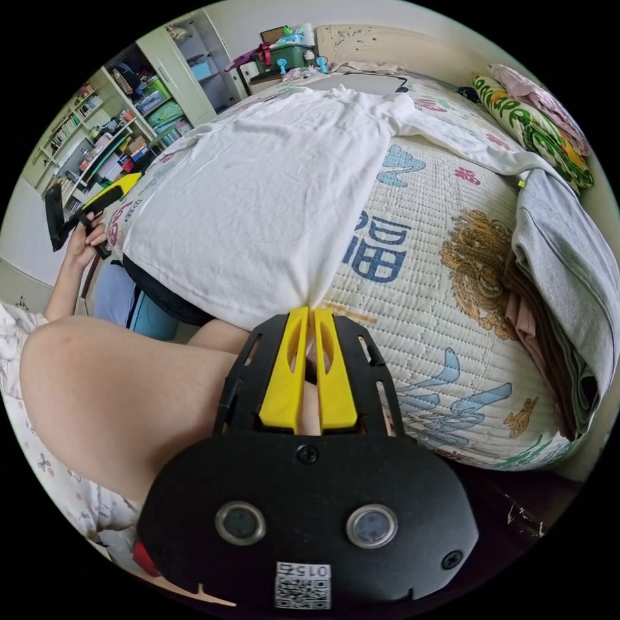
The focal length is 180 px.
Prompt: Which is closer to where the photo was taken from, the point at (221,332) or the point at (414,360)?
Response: the point at (414,360)

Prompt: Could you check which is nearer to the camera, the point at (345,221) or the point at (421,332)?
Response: the point at (421,332)

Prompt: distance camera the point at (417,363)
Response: 189 millimetres

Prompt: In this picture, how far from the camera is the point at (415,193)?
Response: 230 millimetres

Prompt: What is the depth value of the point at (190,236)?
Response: 274 millimetres

